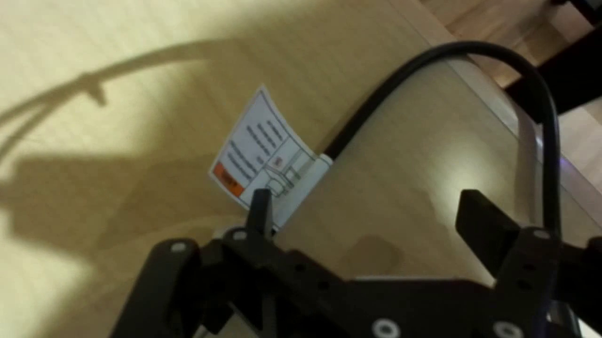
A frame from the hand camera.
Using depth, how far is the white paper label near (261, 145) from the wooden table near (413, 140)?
8.6 cm
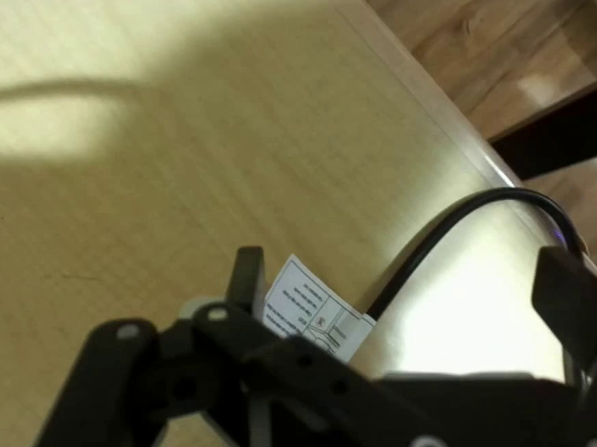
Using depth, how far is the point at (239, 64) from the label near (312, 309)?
14.5 cm
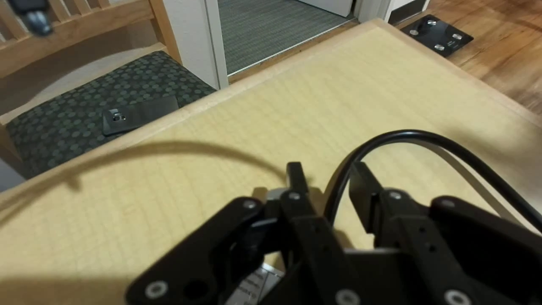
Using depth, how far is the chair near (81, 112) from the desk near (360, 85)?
58.7 cm
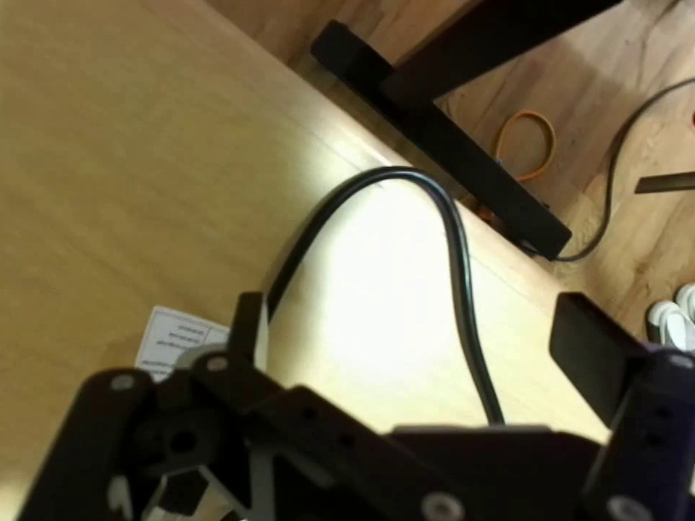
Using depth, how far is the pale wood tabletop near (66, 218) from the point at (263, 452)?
22.3 cm
